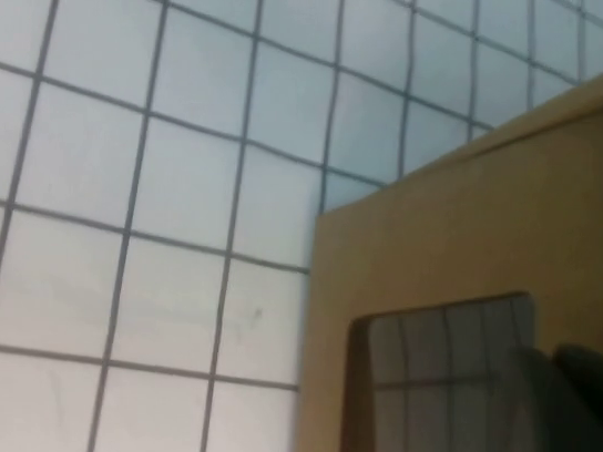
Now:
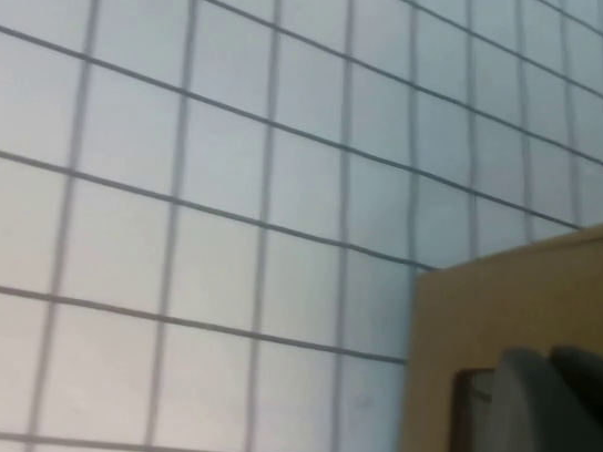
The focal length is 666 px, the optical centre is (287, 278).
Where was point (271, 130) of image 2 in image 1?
[165, 9]
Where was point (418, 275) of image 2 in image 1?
[333, 182]
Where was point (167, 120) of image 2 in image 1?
out of view
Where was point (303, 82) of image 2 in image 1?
out of view
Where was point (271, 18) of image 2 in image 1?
out of view
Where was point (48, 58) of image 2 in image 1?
out of view
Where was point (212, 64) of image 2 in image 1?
out of view
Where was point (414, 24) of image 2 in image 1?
out of view
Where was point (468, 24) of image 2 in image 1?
out of view
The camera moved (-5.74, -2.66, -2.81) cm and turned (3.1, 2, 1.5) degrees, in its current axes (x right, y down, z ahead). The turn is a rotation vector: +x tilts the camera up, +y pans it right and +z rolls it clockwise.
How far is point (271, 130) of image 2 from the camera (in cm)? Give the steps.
In image 1: (165, 9)
Lens distortion: small
With the camera's turn undone = (165, 9) rotated by (-3.1, -2, -1.5) degrees = (137, 52)
Disparity in x = 137 - 271 = -134 px
Pixels from centre = 137 - 287 = -150 px
Depth = (focal length · move right - pixels from centre · move ahead) / disparity = (666 · (-5.74) - (-150) · (-2.81)) / (-134) = (-3822.84 - 421.5) / (-134) = -4244.34 / (-134) = 31.7 cm
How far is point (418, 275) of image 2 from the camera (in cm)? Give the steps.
In image 1: (333, 182)
Lens distortion: small
With the camera's turn undone = (333, 182) rotated by (-3.1, -2, -1.5) degrees = (307, 218)
Disparity in x = 307 - 418 = -111 px
Pixels from centre = 307 - 287 = 20 px
Depth = (focal length · move right - pixels from centre · move ahead) / disparity = (666 · (-5.74) - 20 · (-2.81)) / (-111) = (-3822.84 - (-56.2)) / (-111) = -3766.64 / (-111) = 33.9 cm
